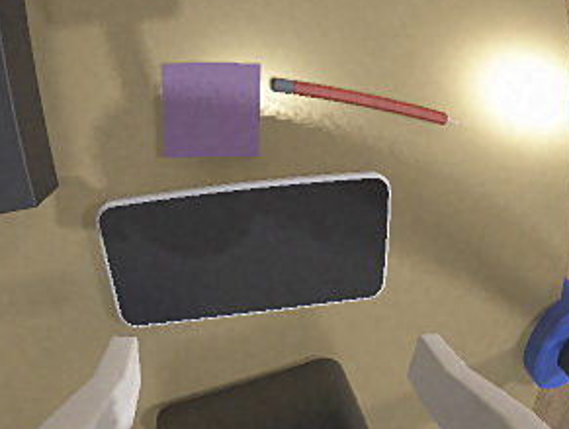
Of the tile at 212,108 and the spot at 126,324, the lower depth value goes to the tile at 212,108.
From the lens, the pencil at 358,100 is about 21.7 cm away.
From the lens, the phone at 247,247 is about 23.0 cm away.
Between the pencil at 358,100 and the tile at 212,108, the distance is 7.5 cm.
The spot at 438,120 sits 22.8 cm from the camera.
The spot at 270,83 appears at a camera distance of 21.2 cm.
